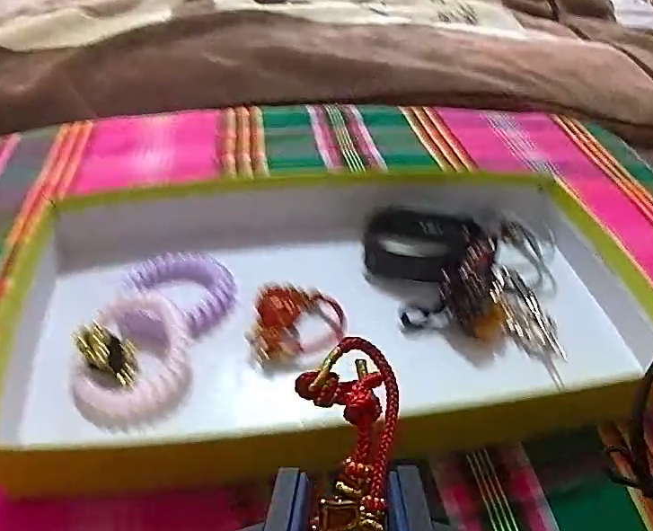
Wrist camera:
the spot at pixel (293, 206) z distance from camera:
29 cm
the spot at pixel (186, 153) z distance from camera:
36 cm
the spot at pixel (501, 512) z distance from camera:
17 cm
the spot at pixel (552, 159) z distance from camera:
40 cm
the spot at pixel (89, 168) z distance from camera:
35 cm
the spot at pixel (174, 46) z distance from camera:
74 cm
